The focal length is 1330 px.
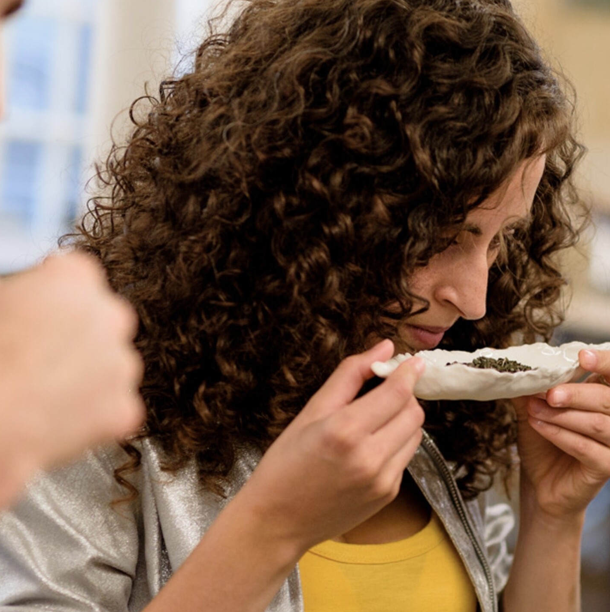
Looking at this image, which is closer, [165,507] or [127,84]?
[165,507]

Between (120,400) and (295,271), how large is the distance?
0.60 meters

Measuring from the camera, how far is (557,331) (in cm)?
210

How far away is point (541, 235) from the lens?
151 cm

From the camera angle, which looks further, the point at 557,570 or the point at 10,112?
the point at 10,112

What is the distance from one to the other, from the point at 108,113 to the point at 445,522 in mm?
2043

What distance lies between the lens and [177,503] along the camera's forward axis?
4.02 feet

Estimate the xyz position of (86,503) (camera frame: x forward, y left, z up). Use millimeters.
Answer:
(1230, 204, -184)

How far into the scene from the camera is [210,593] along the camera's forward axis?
1081mm

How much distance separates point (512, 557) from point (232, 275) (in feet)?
1.63

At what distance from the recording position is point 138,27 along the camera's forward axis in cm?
310

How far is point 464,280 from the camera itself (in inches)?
50.7

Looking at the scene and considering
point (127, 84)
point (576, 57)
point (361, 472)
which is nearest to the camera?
point (361, 472)

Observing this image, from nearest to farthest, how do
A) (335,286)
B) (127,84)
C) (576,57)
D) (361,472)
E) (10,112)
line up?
1. (361,472)
2. (335,286)
3. (127,84)
4. (10,112)
5. (576,57)

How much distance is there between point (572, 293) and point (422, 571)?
1.46ft

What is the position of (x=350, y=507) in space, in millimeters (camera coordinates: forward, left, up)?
(1081, -38, -164)

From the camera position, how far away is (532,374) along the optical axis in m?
1.29

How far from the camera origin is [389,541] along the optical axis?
1.33m

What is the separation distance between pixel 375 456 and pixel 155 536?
268 mm

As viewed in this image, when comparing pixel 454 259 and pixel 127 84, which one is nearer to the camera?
pixel 454 259

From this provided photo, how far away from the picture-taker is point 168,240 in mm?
1294

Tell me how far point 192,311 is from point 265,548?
286mm

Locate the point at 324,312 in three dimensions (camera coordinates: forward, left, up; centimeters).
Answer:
(126, -2, -1)
